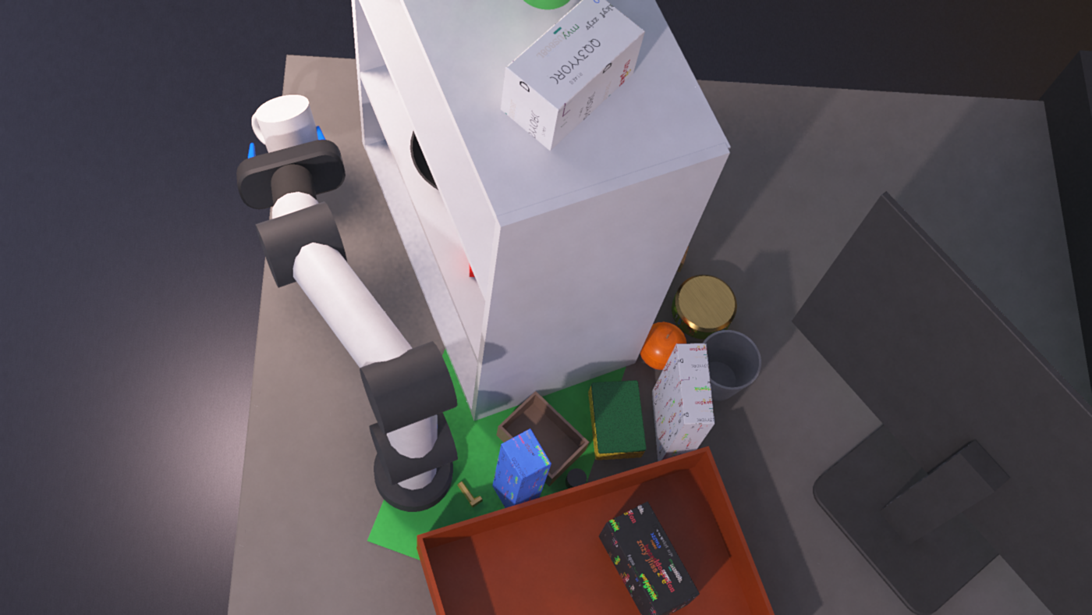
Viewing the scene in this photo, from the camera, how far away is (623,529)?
61.20 inches

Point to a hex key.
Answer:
(469,495)

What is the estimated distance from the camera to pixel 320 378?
5.504ft

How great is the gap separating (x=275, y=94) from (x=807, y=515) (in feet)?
4.646

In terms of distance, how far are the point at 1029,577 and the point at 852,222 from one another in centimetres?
56.9

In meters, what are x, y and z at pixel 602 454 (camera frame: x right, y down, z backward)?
(0.072, 0.188, -1.644)

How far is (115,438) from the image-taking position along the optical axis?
224.2cm

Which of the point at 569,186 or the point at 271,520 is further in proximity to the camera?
the point at 271,520

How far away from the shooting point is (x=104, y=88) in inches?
98.75

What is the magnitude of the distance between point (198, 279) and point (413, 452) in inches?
41.72

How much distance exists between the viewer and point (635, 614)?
1593mm

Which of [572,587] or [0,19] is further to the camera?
[0,19]

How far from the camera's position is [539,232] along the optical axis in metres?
1.199

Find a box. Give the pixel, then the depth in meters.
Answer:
(647, 562), 1.542 meters

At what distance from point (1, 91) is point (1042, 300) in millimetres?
1925

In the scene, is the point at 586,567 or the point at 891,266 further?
the point at 586,567

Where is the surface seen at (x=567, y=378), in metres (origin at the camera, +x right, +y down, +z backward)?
(0.028, 0.092, -1.664)

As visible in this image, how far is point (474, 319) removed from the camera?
4.976ft

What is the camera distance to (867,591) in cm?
163.6
